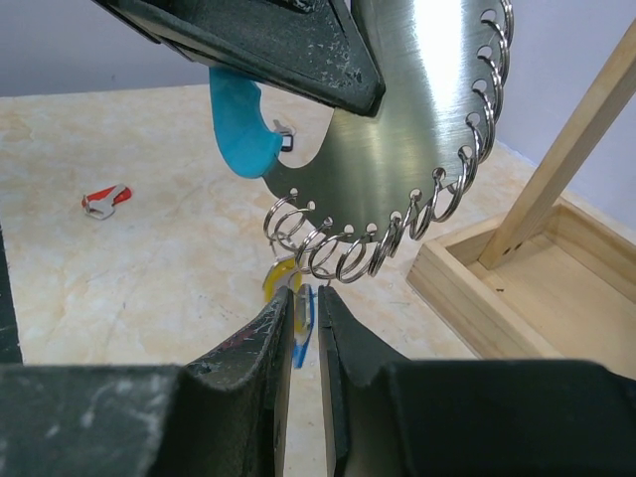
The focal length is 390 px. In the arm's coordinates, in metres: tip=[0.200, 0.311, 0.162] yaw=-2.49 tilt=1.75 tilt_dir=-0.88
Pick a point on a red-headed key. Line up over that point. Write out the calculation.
Red-headed key: pixel (104, 201)
Where the gripper would land: (264, 456)
Gap right in the picture ≈ -0.185 m
Gap up in the picture ≈ 0.224 m
Picture right, in the arm's axes = (cos(yaw), sin(yaw)) = (cos(-2.49), sin(-2.49)) = (-0.795, -0.606)
Picture up, in the arm's axes = (-sin(yaw), cos(yaw)) = (0.606, -0.795)
Move = gap right · picture right + gap up · picture up = -0.185 · (-0.795, -0.606) + 0.224 · (0.606, -0.795) = (0.283, -0.066) m
Goal = tip + move = (0.200, 0.311) + (0.283, -0.066) = (0.483, 0.245) m
Distance to move = √(0.283² + (-0.066)²) = 0.291 m
Lined up already (within 0.02 m)? 0.291 ≥ 0.02, so no
